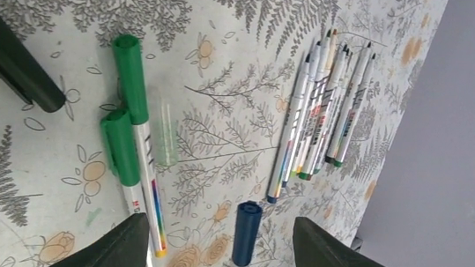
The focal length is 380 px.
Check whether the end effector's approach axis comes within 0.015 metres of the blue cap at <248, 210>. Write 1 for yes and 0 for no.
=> 0
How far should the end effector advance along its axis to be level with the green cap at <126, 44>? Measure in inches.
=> 2.9 inches.
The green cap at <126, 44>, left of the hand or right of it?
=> Left.
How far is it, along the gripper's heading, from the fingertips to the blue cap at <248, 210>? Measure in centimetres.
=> 2.2 centimetres.
